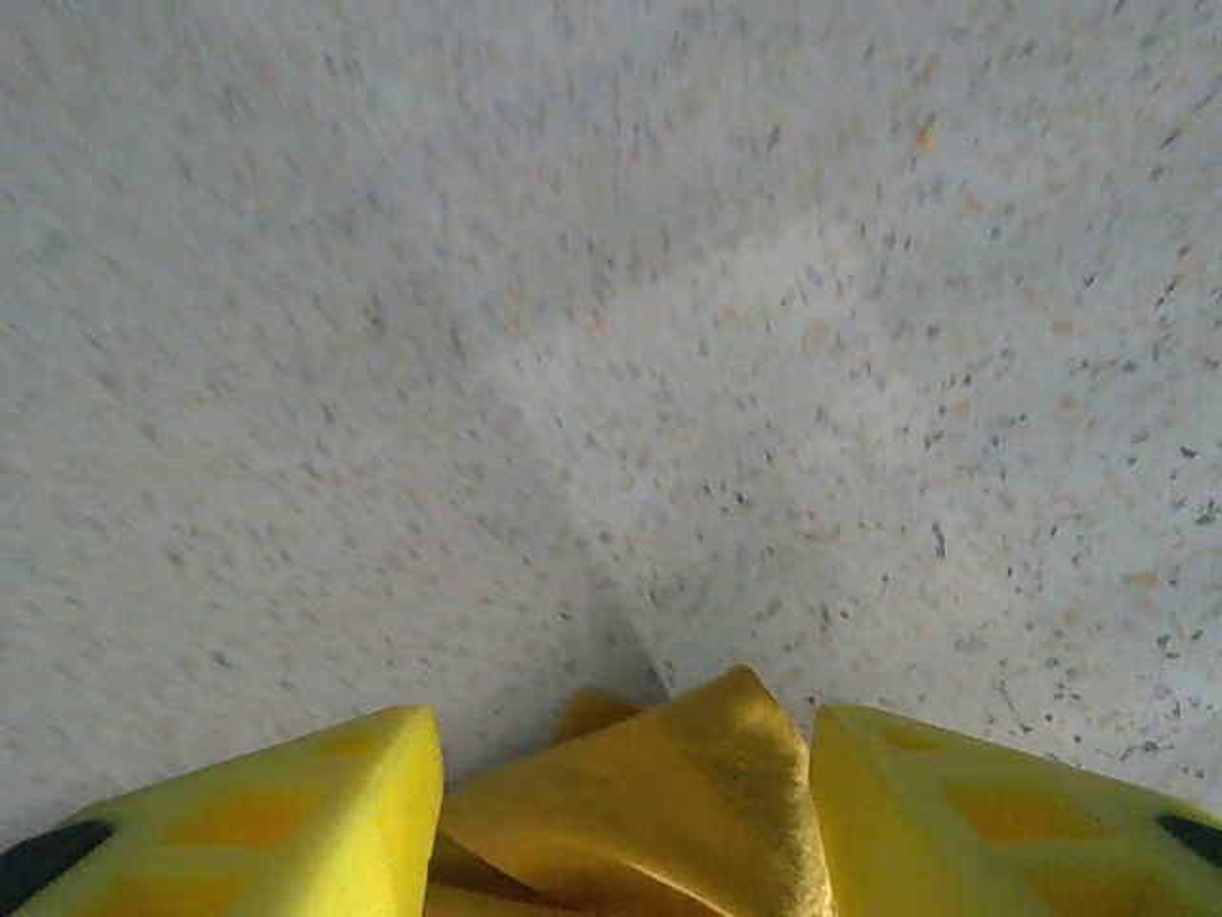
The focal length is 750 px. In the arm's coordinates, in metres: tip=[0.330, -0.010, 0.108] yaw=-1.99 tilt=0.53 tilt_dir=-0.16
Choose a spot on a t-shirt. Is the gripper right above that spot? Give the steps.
T-shirt: pixel (669, 805)
Where the gripper would land: (679, 625)
Offset right in the image ≈ 0.001 m
Offset up in the image ≈ -0.028 m
Image right, in the arm's axes = (cos(yaw), sin(yaw)) = (cos(-1.99), sin(-1.99)) = (-0.407, -0.913)
Image up, in the arm's axes = (-sin(yaw), cos(yaw)) = (0.913, -0.407)
Move = offset right × image right + offset up × image up = 0.001 × (-0.407, -0.913) + (-0.028) × (0.913, -0.407) = (-0.026, 0.010) m
New position = tip + move = (0.330, -0.010) + (-0.026, 0.010) = (0.304, 0.000) m
Distance to move = √((-0.026)² + 0.010²) = 0.028 m
Lined up (within 0.02 m)? 0.028 ≥ 0.02, so no
